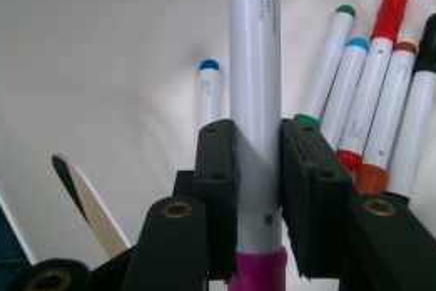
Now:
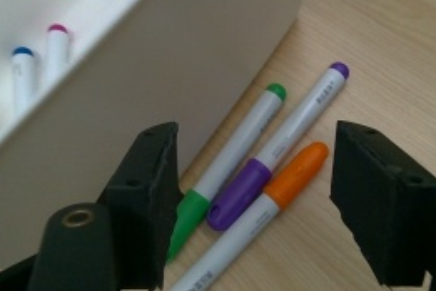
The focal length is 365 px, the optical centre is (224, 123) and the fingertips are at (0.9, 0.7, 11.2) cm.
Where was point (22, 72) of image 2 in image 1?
[210, 91]
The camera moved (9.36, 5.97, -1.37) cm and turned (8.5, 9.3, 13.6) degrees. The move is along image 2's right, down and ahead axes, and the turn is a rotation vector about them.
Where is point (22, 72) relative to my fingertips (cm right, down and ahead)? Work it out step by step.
In image 1: (210, 91)
Lens distortion: small
Corrected for the turn = (210, 91) rotated by (-8.5, -9.3, -13.6) degrees = (149, 156)
Disparity in x = 149 - 22 = 127 px
Pixels from centre = 149 - 224 = -75 px
Depth = (focal length * move right - pixels from centre * move ahead) / disparity = (365 * 9.36 - (-75) * (-1.37)) / 127 = (3416.4 - 102.75) / 127 = 3313.65 / 127 = 26.1 cm
Right of the camera: about -14.6 cm
Down from the camera: about -3.7 cm
Offset = (right, down, depth) - fingertips = (-14.6, -3.7, 26.1) - (0.9, 0.7, 11.2) = (-15.5, -4.4, 14.9) cm
If I closed now, would that point be between the fingertips? no
